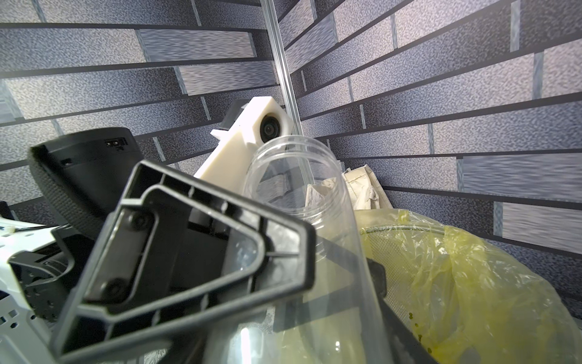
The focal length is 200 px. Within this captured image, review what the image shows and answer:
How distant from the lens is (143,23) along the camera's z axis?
1.932 ft

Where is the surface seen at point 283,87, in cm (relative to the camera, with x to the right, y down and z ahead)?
(-4.3, -37.7, 85.5)

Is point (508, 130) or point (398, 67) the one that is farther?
point (398, 67)

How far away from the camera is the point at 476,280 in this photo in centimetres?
24.0

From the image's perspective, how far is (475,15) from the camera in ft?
1.27

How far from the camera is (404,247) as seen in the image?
322 mm

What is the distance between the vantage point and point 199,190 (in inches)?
3.25

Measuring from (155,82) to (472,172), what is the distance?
88.3 centimetres

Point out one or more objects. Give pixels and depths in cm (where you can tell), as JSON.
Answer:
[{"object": "crinkled yellow bag", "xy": [472, 283], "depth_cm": 24.3}, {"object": "clear jar", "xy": [302, 176]}]

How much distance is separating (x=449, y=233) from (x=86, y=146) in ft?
1.26

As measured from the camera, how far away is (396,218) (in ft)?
1.09

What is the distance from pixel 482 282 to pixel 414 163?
38.6cm

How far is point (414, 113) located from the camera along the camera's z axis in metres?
0.53

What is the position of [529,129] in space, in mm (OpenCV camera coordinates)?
(442, -94, 381)

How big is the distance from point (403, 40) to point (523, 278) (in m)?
0.51

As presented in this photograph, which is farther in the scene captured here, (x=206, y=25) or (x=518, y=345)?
(x=206, y=25)

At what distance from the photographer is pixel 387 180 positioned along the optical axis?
0.65 m

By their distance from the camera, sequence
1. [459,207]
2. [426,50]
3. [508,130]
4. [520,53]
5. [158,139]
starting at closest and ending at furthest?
1. [520,53]
2. [508,130]
3. [426,50]
4. [459,207]
5. [158,139]
